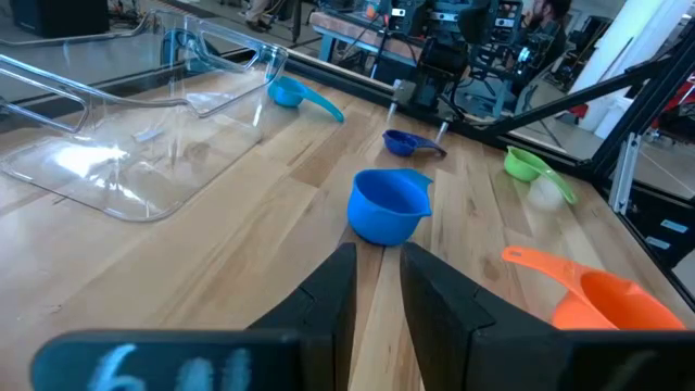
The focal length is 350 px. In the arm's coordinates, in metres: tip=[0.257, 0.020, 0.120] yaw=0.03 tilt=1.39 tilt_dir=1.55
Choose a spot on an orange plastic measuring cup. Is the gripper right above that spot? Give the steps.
Orange plastic measuring cup: pixel (619, 304)
Going straight down, the gripper lands: below the picture
Gap right in the picture ≈ 0.263 m
Gap up in the picture ≈ 0.131 m
Picture right, in the arm's axes = (cos(yaw), sin(yaw)) = (cos(0.03), sin(0.03)) = (1.000, 0.030)
Picture up, in the arm's axes = (-sin(yaw), cos(yaw)) = (-0.030, 1.000)
Move = gap right × picture right + gap up × picture up = 0.263 × (1.000, 0.030) + 0.131 × (-0.030, 1.000) = (0.259, 0.139) m
Target = tip + move = (0.257, 0.020) + (0.259, 0.139) = (0.516, 0.159) m
Length of the move = √(0.259² + 0.139²) = 0.294 m
Lined up (within 0.02 m)? 0.294 ≥ 0.02, so no
